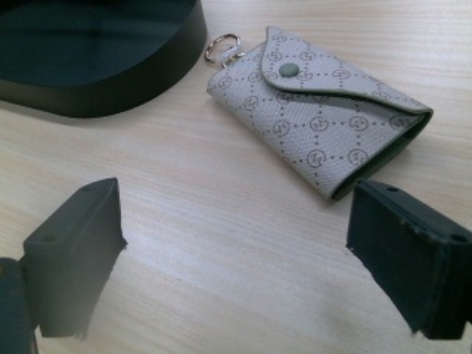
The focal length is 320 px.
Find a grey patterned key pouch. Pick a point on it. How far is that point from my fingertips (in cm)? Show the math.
Where the fingertips would meet: pixel (231, 195), depth ≈ 11.2 cm
Grey patterned key pouch: pixel (338, 121), depth ≈ 15.3 cm
Ahead = object depth − fingertip depth = 15.3 − 11.2 = 4.1 cm
Right of the fingertips ≈ 5.5 cm
Down from the fingertips ≈ -3.3 cm
Straight-line distance = √(ahead² + right² + down²) = √(4.1² + 5.5² + (-3.3)²) = 7.6 cm
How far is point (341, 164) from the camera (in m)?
0.14
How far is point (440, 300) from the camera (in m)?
0.07
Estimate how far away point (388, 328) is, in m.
0.12
